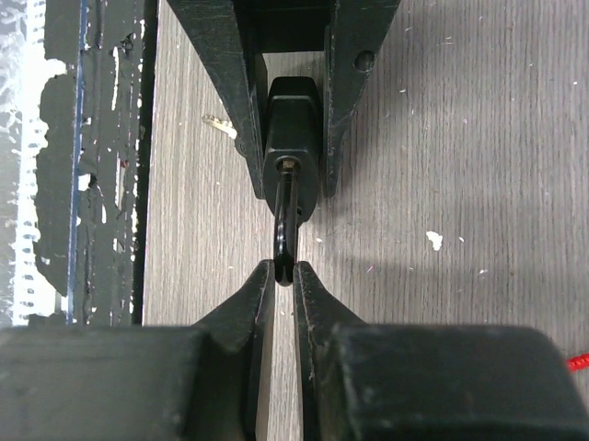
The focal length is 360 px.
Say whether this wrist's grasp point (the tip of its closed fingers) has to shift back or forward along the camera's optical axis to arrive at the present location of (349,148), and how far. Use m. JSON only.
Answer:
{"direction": "forward", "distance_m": 0.058}

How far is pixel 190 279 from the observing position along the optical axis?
242mm

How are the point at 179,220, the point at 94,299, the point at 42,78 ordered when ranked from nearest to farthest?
the point at 179,220
the point at 94,299
the point at 42,78

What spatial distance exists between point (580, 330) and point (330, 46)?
16.9cm

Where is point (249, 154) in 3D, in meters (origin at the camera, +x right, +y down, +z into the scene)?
(-0.019, -0.033, 0.174)

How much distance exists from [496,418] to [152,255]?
25.2cm

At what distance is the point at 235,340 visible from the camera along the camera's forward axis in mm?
69

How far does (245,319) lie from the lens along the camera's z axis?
8.5 cm

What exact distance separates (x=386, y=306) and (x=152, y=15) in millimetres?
262

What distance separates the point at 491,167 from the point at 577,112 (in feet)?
0.143

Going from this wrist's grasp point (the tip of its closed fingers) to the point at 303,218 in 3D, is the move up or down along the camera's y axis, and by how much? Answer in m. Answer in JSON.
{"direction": "up", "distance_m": 0.021}

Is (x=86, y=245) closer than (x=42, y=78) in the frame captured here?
Yes

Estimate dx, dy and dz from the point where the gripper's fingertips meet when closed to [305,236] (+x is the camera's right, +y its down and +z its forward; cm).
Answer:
(1.1, -1.1, 6.5)

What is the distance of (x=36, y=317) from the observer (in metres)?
0.288

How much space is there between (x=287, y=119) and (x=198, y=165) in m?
0.105

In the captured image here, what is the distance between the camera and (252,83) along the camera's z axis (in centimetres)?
14.8

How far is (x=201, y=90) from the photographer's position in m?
0.245

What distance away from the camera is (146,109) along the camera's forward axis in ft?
0.859

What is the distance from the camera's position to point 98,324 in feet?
0.886

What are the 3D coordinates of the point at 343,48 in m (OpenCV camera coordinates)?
(0.020, -0.065, 0.131)

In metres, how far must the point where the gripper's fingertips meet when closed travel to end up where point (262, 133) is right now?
0.064

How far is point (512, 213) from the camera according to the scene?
17.7 cm

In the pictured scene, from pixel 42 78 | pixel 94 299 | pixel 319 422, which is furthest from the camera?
pixel 42 78

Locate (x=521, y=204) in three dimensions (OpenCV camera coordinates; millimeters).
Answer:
(114, -10, 176)

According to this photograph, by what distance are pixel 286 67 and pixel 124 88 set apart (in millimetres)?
130

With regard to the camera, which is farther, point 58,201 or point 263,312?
point 58,201
